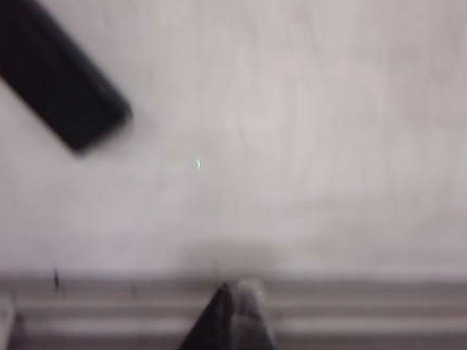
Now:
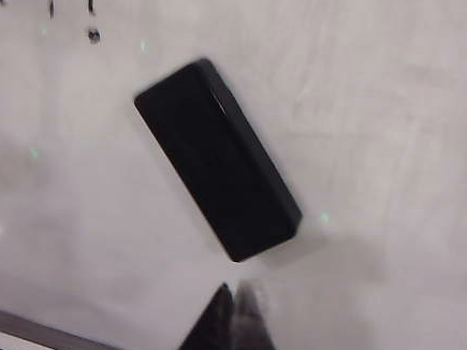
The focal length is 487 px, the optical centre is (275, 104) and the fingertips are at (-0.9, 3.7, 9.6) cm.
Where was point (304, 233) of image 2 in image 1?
[139, 125]
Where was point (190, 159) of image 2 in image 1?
[19, 71]
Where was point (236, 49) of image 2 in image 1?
out of view
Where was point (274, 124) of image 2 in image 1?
[90, 34]
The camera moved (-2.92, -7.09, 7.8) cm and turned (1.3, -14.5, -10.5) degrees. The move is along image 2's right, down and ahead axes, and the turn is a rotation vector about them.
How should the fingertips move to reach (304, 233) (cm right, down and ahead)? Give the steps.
Match in image 1: (139, 125)
Lens distortion: small
Corrected for the turn = (139, 125) rotated by (-1.3, 14.5, 10.5) degrees = (262, 122)
Parallax in y = 122 − 233 = -111 px
Pixels from centre = 122 − 104 = 18 px
Depth = (focal length × move down − pixels from centre × move ahead) / parallax = (487 × (-7.09) − 18 × 7.8) / (-111) = (-3452.83 − 140.4) / (-111) = -3593.23 / (-111) = 32.4 cm
Right of the camera = (x − centre x) × depth / focal length = (304 − 275) × 32.4 / 487 = 1.9 cm
Down from the camera = (y − centre y) × depth / focal length = (233 − 104) × 32.4 / 487 = 8.6 cm
Offset = (right, down, depth) − fingertips = (1.9, 8.6, 32.4) − (-0.9, 3.7, 9.6) = (2.8, 4.9, 22.8) cm
If I closed now, would that point be between the fingertips? no
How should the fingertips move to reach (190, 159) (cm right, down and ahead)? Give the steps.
Match in image 1: (19, 71)
Lens distortion: small
Corrected for the turn = (19, 71) rotated by (-1.3, 14.5, 10.5) degrees = (168, 53)
Parallax in y = 53 − 159 = -106 px
Pixels from centre = 53 − 104 = -51 px
Depth = (focal length × move down − pixels from centre × move ahead) / parallax = (487 × (-7.09) − (-51) × 7.8) / (-106) = (-3452.83 − (-397.8)) / (-106) = -3055.03 / (-106) = 28.8 cm
Right of the camera = (x − centre x) × depth / focal length = (190 − 275) × 28.8 / 487 = -5.0 cm
Down from the camera = (y − centre y) × depth / focal length = (159 − 104) × 28.8 / 487 = 3.3 cm
Offset = (right, down, depth) − fingertips = (-5.0, 3.3, 28.8) − (-0.9, 3.7, 9.6) = (-4.1, -0.4, 19.2) cm
If I closed now, would that point be between the fingertips? no
